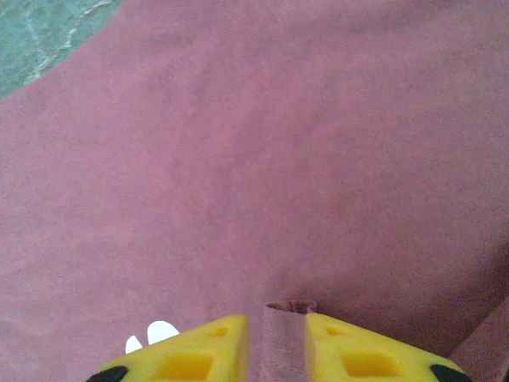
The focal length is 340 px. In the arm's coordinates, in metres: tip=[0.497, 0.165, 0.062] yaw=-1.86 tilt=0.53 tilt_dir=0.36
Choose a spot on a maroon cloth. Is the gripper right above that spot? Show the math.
Maroon cloth: at (225, 158)
Where the gripper would land: (309, 291)
Error right in the picture ≈ -0.035 m
Error up in the picture ≈ 0.052 m
Picture right, in the arm's axes = (cos(yaw), sin(yaw)) = (cos(-1.86), sin(-1.86)) = (-0.285, -0.958)
Picture up, in the arm's axes = (-sin(yaw), cos(yaw)) = (0.958, -0.285)
Move = error right · picture right + error up · picture up = -0.035 · (-0.285, -0.958) + 0.052 · (0.958, -0.285) = (0.060, 0.019) m
Goal = tip + move = (0.497, 0.165) + (0.060, 0.019) = (0.557, 0.184) m
Distance to move = √(0.060² + 0.019²) = 0.063 m
Lined up (within 0.02 m)? 0.063 ≥ 0.02, so no
